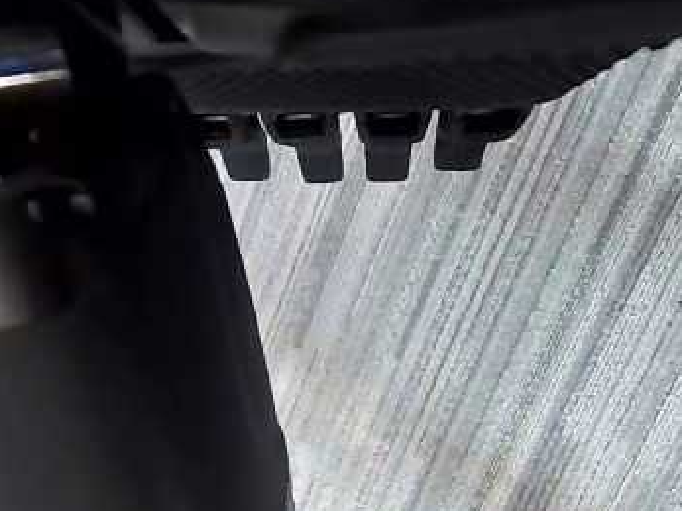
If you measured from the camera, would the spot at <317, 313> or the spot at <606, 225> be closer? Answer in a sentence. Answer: It's the spot at <606, 225>.
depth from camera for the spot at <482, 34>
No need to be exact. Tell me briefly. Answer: About 48 millimetres.
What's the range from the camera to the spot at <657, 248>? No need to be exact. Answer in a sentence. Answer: Its depth is about 522 millimetres.
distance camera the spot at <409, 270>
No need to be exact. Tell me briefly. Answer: 614 millimetres, roughly.
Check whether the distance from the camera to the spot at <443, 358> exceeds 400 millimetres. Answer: yes
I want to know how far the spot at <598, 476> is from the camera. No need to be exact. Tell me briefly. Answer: Maybe 534 millimetres.
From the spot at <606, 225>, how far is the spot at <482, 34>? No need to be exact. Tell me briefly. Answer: 541 millimetres
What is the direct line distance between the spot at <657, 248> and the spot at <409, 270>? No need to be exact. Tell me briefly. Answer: Looks like 225 millimetres.
